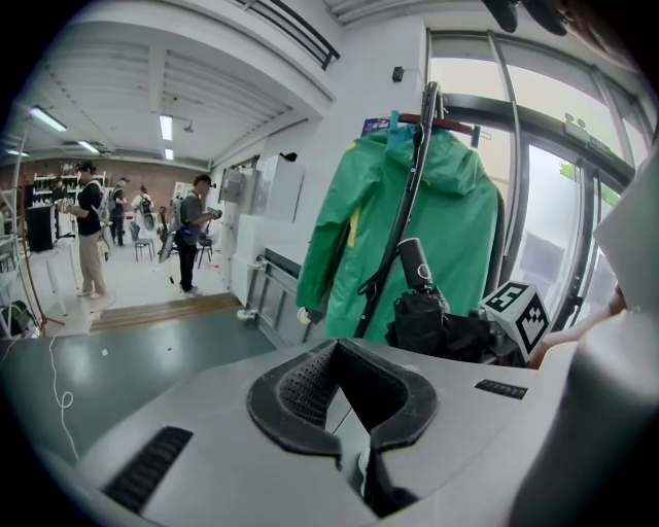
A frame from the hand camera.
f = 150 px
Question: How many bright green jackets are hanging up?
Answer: Just one.

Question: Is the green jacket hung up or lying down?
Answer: The green jacket is hung up.

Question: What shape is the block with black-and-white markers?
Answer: It is a roughly cube-like block with flat faces.

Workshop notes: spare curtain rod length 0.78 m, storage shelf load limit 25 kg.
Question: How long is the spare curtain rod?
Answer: 0.78 m

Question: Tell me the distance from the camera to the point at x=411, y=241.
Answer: ~199 mm

